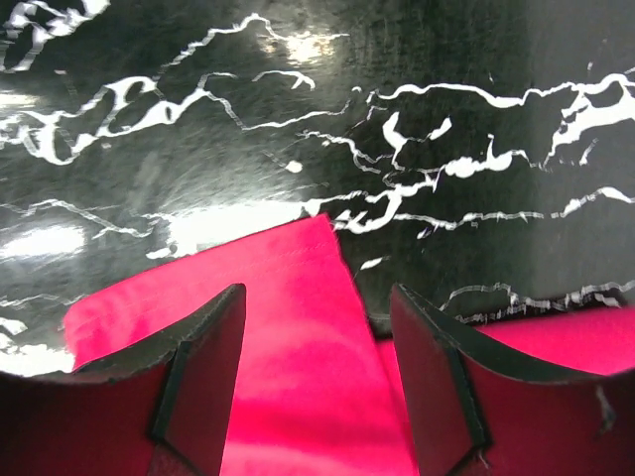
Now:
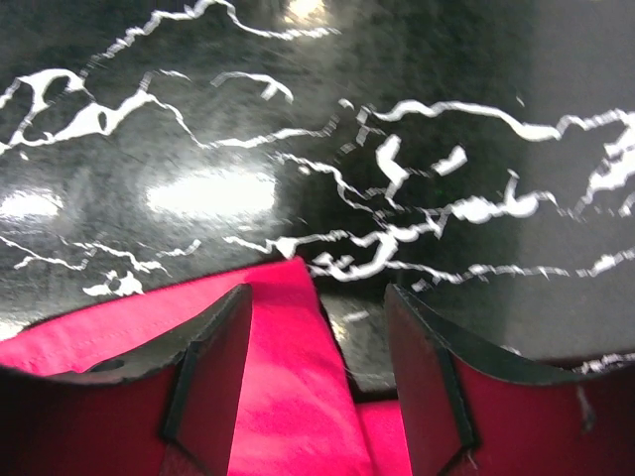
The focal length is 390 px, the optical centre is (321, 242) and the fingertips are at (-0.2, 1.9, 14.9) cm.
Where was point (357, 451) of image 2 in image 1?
[377, 379]
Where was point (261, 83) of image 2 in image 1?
[290, 77]
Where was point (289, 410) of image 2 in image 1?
[318, 348]
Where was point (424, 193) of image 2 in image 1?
[421, 156]
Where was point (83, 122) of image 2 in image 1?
[153, 116]
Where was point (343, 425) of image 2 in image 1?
[365, 359]
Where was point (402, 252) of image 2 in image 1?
[406, 206]
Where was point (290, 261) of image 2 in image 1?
[315, 219]
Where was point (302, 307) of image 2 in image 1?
[326, 259]
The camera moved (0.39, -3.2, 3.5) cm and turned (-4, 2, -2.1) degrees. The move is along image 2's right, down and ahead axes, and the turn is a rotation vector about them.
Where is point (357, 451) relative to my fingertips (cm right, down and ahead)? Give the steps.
Match in image 1: (377, 379)
Lens distortion: small
Corrected for the turn = (377, 379) rotated by (4, -2, 2.1) degrees = (358, 350)
Disparity in y = 350 - 451 = -101 px
Pixels from centre = 350 - 242 = 108 px
Depth = (focal length * move down - pixels from centre * move ahead) / disparity = (390 * (-3.2) - 108 * 3.5) / (-101) = (-1248 - 378) / (-101) = -1626 / (-101) = 16.1 cm
Right of the camera = (x - centre x) * depth / focal length = (357 - 321) * 16.1 / 390 = 1.5 cm
Down from the camera = (y - centre y) * depth / focal length = (451 - 242) * 16.1 / 390 = 8.6 cm
From the fingertips = (right, down, depth) - fingertips = (1.5, 8.6, 16.1) - (-0.2, 1.9, 14.9) = (1.7, 6.7, 1.2) cm
Would the fingertips close on that exact spot? no
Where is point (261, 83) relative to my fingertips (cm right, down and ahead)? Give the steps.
Match in image 1: (290, 77)
Lens distortion: small
Corrected for the turn = (290, 77) rotated by (4, -2, 2.1) degrees = (282, 42)
Disparity in y = 42 - 83 = -41 px
Pixels from centre = 42 - 242 = -200 px
Depth = (focal length * move down - pixels from centre * move ahead) / disparity = (390 * (-3.2) - (-200) * 3.5) / (-41) = (-1248 - (-700)) / (-41) = -548 / (-41) = 13.4 cm
Right of the camera = (x - centre x) * depth / focal length = (261 - 321) * 13.4 / 390 = -2.1 cm
Down from the camera = (y - centre y) * depth / focal length = (83 - 242) * 13.4 / 390 = -5.5 cm
From the fingertips = (right, down, depth) - fingertips = (-2.1, -5.5, 13.4) - (-0.2, 1.9, 14.9) = (-1.9, -7.4, -1.5) cm
Would the fingertips close on that exact spot? no
